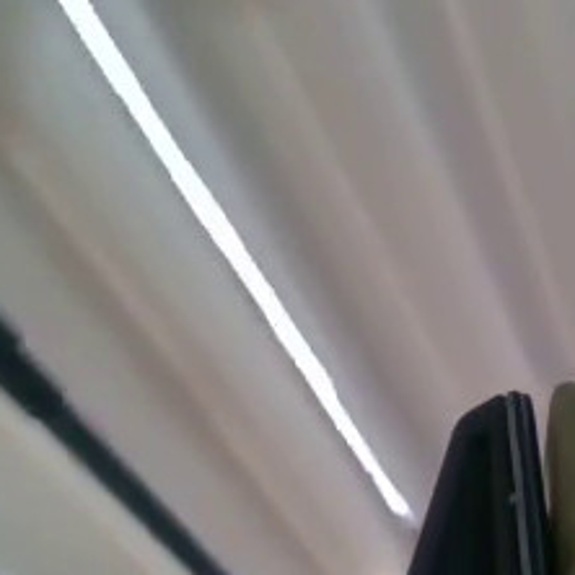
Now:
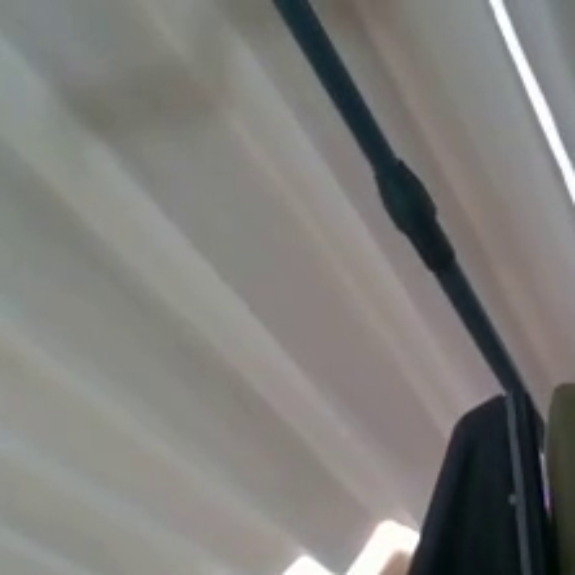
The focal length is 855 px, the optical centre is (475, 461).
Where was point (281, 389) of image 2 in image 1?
out of view
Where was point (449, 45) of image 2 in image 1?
[95, 159]
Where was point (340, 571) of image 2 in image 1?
out of view
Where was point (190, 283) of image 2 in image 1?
out of view
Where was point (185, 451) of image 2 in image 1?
out of view
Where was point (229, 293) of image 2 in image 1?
out of view
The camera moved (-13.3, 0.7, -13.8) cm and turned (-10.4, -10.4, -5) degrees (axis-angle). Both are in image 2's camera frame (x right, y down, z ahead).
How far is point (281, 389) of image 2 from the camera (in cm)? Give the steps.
Match in image 1: out of view, so can't triangulate
Estimated depth ≈ 115.9 cm
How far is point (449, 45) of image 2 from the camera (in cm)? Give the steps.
Match in image 1: (95, 159)
Lens distortion: small
Without the rotation = (95, 159) rotated by (10.4, 10.4, 5) degrees = (279, -32)
Parallax in x = 279 - 449 = -170 px
Pixels from centre = 279 - 475 = -196 px
Depth = (focal length × move right - pixels from centre × move ahead) / parallax = (855 × (-13.3) - (-196) × (-13.8)) / (-170) = (-11371.5 - 2704.8) / (-170) = -14076.3 / (-170) = 82.8 cm
